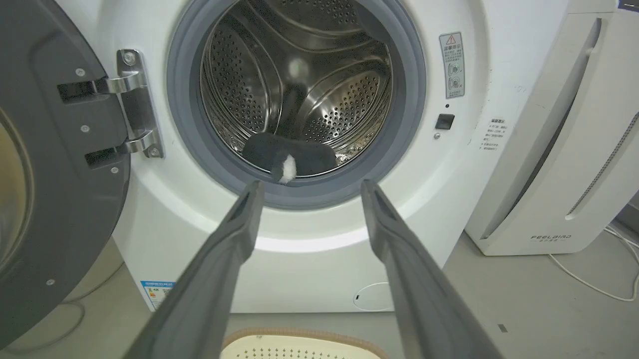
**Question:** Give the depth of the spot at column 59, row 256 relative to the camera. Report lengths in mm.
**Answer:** 275

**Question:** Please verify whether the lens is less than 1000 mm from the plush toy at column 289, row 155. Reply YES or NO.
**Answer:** YES.

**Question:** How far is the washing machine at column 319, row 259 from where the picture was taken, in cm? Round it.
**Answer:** 46

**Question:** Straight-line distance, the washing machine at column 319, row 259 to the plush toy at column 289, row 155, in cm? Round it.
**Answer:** 21

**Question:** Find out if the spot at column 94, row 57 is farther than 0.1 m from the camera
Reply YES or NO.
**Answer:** YES.

